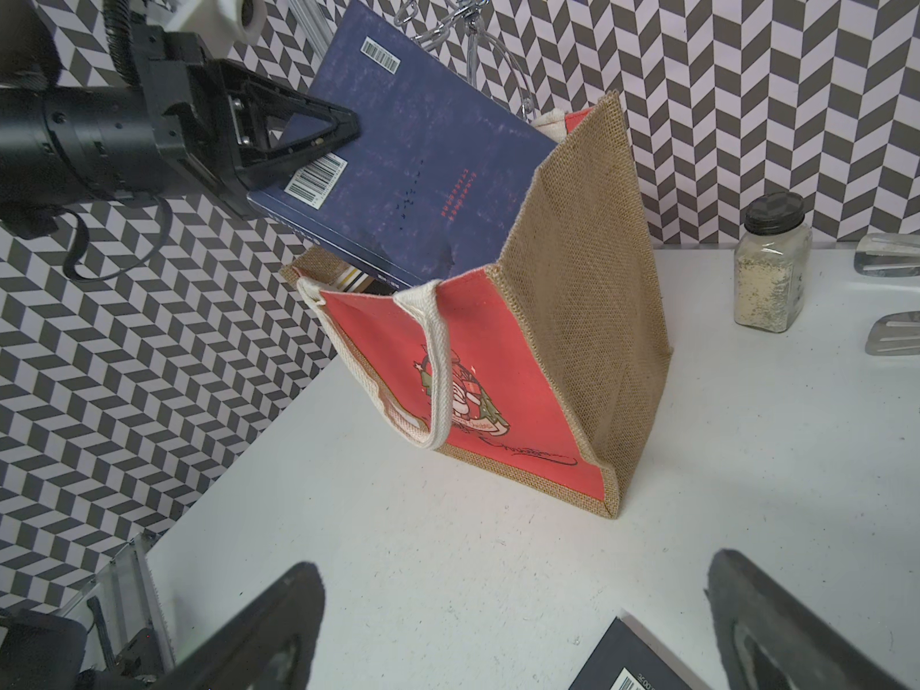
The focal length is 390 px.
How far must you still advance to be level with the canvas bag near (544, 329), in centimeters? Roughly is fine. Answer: 14
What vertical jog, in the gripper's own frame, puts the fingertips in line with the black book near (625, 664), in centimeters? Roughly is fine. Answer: 20 down
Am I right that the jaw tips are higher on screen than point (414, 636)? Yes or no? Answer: Yes.
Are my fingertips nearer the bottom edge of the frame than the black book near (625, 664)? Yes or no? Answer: No.
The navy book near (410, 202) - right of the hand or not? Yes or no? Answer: No.
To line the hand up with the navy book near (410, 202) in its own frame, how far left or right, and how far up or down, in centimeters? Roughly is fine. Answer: 5 left, then 6 up
